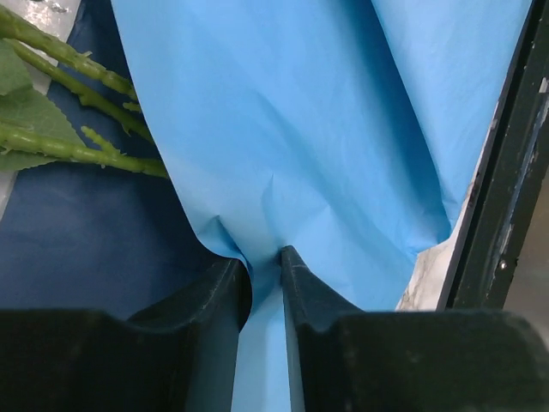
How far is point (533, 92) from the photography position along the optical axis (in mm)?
356

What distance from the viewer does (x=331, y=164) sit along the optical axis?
0.199 m

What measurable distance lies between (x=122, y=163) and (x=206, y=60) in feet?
0.170

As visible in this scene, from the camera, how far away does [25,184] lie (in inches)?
5.09

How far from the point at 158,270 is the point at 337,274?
0.320ft

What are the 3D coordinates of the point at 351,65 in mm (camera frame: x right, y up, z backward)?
(43, 84, -195)

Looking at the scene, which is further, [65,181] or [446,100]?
[446,100]

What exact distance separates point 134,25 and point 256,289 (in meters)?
0.109

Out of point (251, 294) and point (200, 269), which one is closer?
point (251, 294)

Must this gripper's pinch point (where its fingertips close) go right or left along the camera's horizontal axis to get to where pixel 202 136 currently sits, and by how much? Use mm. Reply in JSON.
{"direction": "left", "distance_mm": 22}

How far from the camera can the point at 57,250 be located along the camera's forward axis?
0.140m

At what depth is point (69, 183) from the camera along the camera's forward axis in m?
0.137

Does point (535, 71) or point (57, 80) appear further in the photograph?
point (535, 71)

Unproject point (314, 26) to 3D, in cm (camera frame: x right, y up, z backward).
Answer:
(2.0, 9.6, -17.5)

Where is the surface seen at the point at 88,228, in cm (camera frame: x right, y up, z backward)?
(-8.2, -0.8, -14.5)

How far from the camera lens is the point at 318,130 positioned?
189 millimetres

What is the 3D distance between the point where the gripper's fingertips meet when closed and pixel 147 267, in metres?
0.059

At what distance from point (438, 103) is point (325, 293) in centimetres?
16.7

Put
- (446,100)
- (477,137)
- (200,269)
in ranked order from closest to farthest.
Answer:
(200,269) → (446,100) → (477,137)

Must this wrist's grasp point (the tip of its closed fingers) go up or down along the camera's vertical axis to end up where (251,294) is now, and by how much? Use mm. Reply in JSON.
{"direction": "down", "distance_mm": 18}

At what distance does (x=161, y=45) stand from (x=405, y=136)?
0.552ft

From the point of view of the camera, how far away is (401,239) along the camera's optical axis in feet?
0.834

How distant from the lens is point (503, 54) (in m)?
0.215

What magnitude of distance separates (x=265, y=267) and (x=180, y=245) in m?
0.053

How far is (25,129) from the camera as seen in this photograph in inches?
4.25

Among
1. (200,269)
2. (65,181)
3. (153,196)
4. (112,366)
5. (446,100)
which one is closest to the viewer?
(112,366)

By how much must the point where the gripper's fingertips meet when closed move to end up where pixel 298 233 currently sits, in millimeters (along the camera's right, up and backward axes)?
(17, 7, -11)
